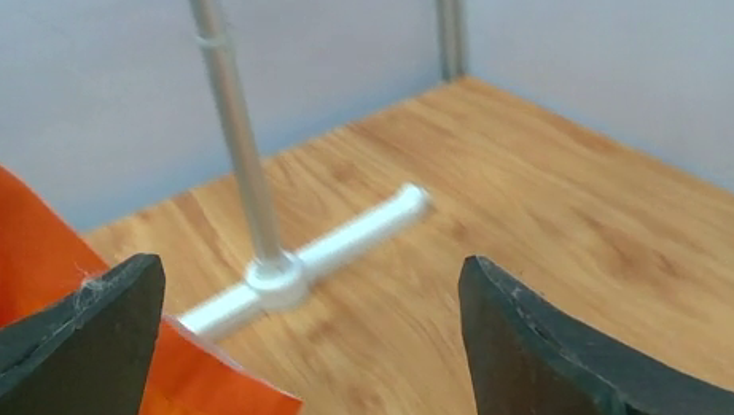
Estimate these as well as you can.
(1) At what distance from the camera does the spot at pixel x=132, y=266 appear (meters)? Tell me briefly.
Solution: I'd say 0.135 m.
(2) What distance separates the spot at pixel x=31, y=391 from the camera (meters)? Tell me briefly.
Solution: The spot at pixel x=31, y=391 sits about 0.085 m away.
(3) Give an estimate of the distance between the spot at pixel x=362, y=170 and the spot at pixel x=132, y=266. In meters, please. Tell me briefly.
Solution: approx 0.697 m
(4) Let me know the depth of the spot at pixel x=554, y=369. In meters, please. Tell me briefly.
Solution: It's 0.088 m away.
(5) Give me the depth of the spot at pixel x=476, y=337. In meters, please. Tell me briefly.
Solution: About 0.133 m from the camera.
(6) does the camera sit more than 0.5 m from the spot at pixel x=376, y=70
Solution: Yes
